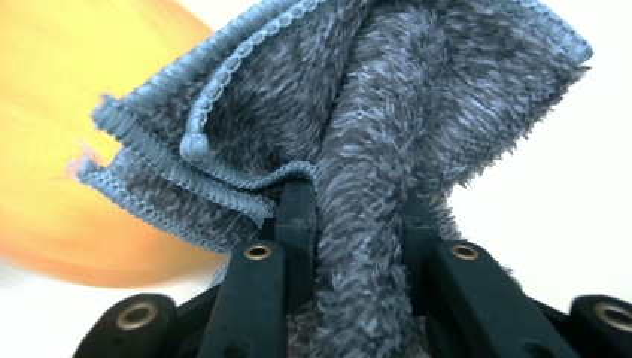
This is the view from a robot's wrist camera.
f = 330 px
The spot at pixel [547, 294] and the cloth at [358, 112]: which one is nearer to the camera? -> Closer: the cloth at [358, 112]
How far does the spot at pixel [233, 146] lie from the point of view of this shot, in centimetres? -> 8.7 centimetres from the camera.
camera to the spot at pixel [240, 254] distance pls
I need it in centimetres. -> It's about 7.2 centimetres away.
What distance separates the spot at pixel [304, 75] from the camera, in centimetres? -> Estimated at 8.7 centimetres.
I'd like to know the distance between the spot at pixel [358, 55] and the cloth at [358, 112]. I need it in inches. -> Best guess: 0.7 inches.
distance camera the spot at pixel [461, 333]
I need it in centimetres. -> Maybe 6.2 centimetres.
